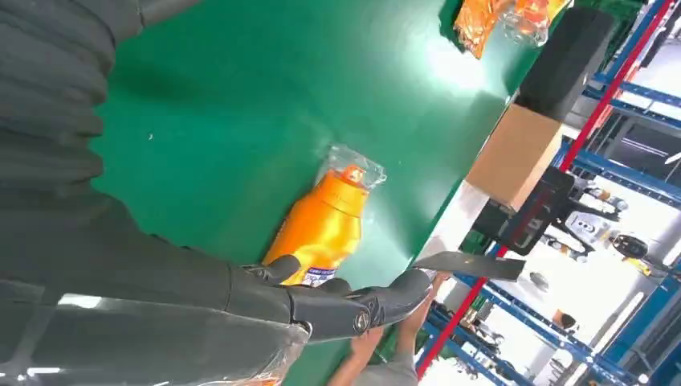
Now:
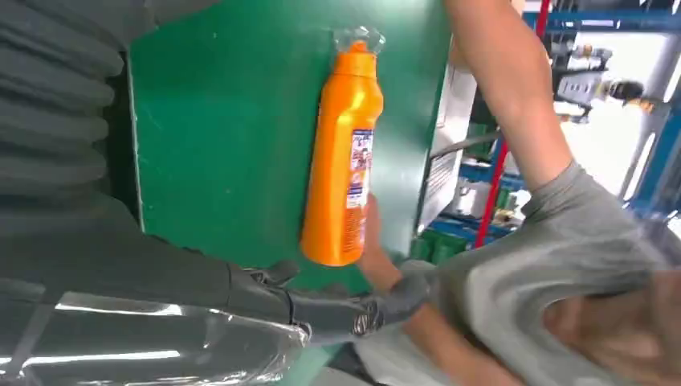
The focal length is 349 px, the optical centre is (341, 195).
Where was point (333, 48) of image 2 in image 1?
[326, 162]
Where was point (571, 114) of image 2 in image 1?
[571, 248]
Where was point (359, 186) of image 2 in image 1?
hidden
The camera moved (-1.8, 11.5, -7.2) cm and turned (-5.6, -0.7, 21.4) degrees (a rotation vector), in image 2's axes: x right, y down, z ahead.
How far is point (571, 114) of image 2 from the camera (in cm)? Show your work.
In image 1: (571, 248)
Lens distortion: small
Without the rotation = (571, 248) rotated by (5.6, 0.7, -21.4) degrees = (575, 126)
Parallax in y = 126 - 114 = 12 px
Pixels from centre = 126 - 195 = -69 px
Depth = (focal length * move down - pixels from centre * move ahead) / parallax = (349 * 11.5 - (-69) * (-7.2)) / 12 = (4013.5 - 496.8) / 12 = 3516.7 / 12 = 293.1 cm
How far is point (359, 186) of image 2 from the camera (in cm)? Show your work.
In image 1: hidden, so can't triangulate
Estimated depth ≈ 42.1 cm
